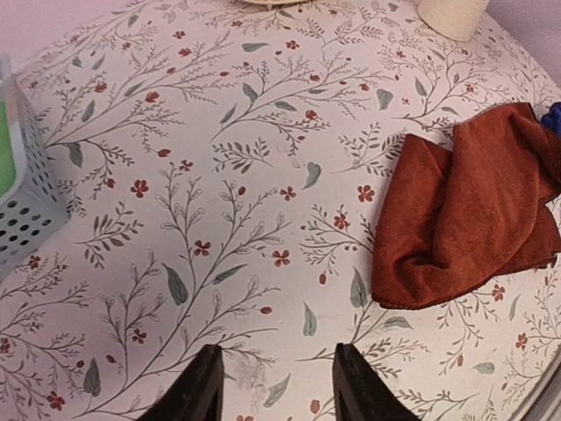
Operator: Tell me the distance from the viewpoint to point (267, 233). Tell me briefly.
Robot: It's about 23.5 cm away.
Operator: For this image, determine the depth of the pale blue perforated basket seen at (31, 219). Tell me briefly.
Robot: It's about 18.1 cm away.
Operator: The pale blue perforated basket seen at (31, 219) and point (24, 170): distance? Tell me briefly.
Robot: Approximately 5.2 cm.
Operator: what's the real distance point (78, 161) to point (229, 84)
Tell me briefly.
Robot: Somewhere around 17.2 cm.
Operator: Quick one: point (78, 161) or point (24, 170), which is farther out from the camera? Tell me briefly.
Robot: Probably point (78, 161).
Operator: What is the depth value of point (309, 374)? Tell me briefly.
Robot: Approximately 19.7 cm.
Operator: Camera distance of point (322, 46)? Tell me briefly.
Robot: The camera is 32.0 cm from point (322, 46).
